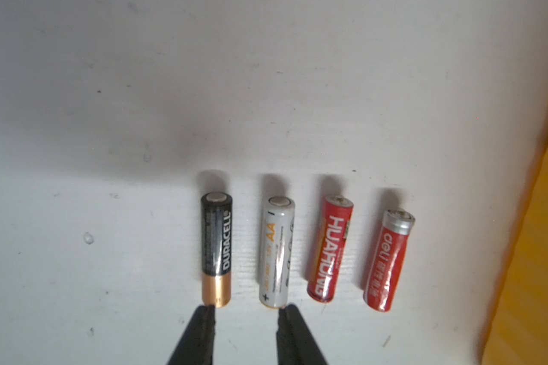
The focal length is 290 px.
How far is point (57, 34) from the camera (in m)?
0.109
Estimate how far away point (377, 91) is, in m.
0.128
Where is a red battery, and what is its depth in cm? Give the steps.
Pixel: (336, 209)
Edges: (317, 300), (340, 195)
Span in the image = √((340 - 317)² + (300 - 195)²) = 107 px
Physical span ≈ 4.8 cm
Distance from the camera = focal length · physical span / span in the image = 290 · 4.8 / 107 = 13.0 cm
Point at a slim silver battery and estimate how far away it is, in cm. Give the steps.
Pixel: (279, 207)
Edges: (270, 307), (280, 196)
Span in the image = √((280 - 270)² + (307 - 196)²) = 111 px
Physical span ≈ 4.9 cm
Distance from the camera = focal length · physical span / span in the image = 290 · 4.9 / 111 = 12.8 cm
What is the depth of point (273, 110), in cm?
12.5
